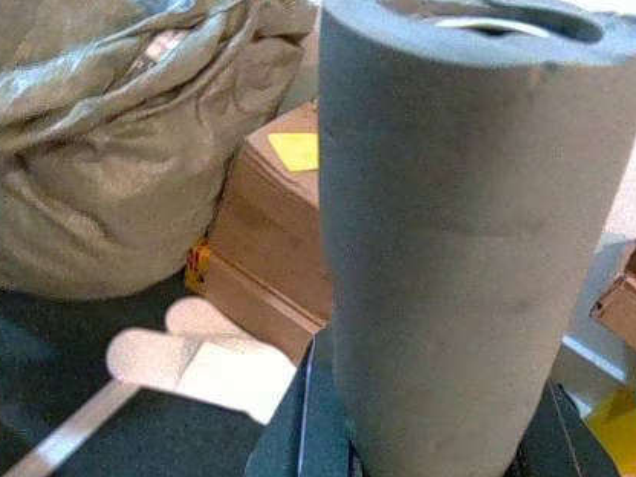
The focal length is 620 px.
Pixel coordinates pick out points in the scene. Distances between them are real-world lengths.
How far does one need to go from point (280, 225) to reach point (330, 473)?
30.20 inches

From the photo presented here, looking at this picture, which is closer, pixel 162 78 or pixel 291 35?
pixel 162 78

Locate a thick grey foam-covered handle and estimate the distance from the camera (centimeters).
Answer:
(471,228), 6.0 centimeters

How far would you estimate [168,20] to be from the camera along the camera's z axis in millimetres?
744

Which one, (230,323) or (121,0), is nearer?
(121,0)

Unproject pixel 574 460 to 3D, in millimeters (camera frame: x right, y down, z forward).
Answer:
(29, 26, 69)

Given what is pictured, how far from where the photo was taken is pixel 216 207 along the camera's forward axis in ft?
2.897

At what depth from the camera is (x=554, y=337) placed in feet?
0.197

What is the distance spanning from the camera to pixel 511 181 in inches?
2.27

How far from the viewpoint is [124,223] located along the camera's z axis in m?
0.783

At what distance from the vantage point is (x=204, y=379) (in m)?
0.891

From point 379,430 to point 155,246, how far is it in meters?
0.815

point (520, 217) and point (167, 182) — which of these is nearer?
point (520, 217)

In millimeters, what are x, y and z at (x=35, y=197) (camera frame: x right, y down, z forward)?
(-328, -47, 741)

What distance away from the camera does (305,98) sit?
1046 mm

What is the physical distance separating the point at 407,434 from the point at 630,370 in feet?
3.567

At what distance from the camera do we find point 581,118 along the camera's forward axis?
55mm

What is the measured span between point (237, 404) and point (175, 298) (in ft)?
0.647
